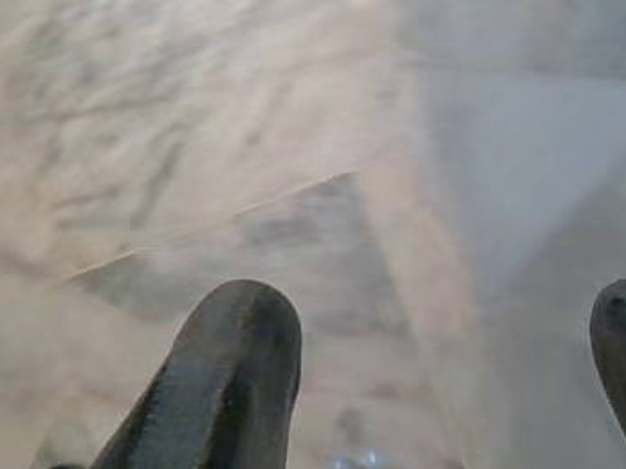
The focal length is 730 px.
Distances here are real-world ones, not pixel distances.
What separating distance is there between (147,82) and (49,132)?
0.358ft

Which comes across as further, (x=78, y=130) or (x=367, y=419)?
(x=78, y=130)

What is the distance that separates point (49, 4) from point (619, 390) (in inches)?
31.56

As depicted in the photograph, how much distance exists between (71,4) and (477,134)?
432mm

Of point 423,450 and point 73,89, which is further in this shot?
point 73,89

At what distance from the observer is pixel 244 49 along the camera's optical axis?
73.7cm

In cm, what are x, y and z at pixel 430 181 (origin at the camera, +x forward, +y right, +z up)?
(68.1, 11.1, 4.9)

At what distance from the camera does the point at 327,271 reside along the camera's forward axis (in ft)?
2.231

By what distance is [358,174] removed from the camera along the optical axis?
69.4 centimetres

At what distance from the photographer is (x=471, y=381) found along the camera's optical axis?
25.15 inches

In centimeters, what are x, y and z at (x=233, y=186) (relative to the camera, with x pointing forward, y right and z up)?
(71.0, -7.4, 4.4)

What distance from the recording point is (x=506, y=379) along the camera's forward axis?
2.080ft

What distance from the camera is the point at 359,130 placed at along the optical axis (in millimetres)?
702

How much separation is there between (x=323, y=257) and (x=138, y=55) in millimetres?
278

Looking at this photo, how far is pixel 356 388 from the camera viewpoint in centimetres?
65.4

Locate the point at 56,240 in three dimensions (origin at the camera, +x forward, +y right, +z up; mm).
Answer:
(727, -245, -8)

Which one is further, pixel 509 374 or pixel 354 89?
pixel 354 89

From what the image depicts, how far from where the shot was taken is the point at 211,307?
0.337 feet

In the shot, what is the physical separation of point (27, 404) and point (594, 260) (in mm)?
543

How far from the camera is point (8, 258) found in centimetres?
73.2

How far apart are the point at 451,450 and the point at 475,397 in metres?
0.051
